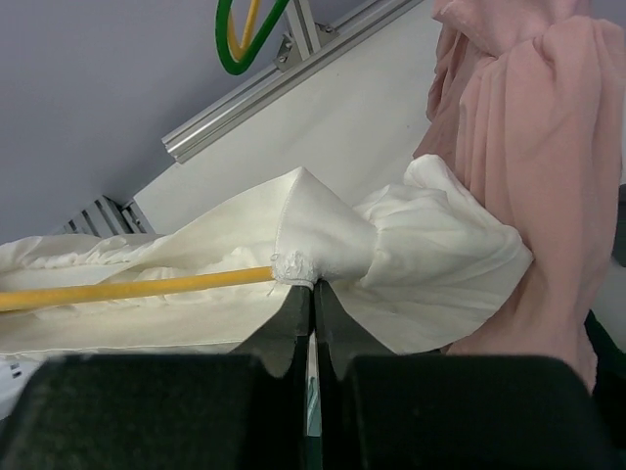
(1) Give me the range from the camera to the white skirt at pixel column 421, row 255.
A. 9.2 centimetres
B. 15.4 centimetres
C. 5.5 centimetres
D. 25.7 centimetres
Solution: B
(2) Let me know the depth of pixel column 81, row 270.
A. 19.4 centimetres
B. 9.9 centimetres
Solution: A
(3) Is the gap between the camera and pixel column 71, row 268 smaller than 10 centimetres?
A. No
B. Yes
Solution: A
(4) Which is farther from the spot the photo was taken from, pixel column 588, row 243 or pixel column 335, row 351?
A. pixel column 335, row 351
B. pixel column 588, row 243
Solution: B
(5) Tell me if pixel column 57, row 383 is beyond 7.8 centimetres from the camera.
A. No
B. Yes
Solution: A
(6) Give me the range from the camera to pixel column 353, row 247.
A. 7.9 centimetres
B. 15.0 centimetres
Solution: B
